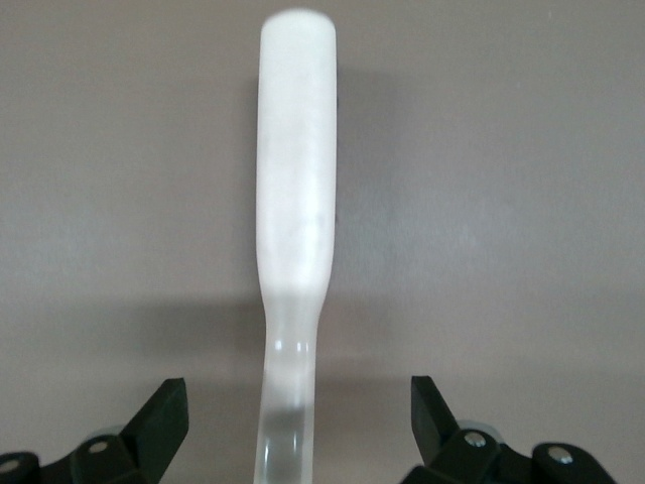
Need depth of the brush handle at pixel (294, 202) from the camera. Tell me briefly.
About 18 cm.
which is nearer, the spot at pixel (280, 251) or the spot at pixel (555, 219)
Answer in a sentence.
That would be the spot at pixel (280, 251).
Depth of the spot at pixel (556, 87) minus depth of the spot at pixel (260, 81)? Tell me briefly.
Around 3 cm, I think.
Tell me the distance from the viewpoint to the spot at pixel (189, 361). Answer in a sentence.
Its depth is about 22 cm.
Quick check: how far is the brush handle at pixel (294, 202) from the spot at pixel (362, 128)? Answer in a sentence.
I get 8 cm.
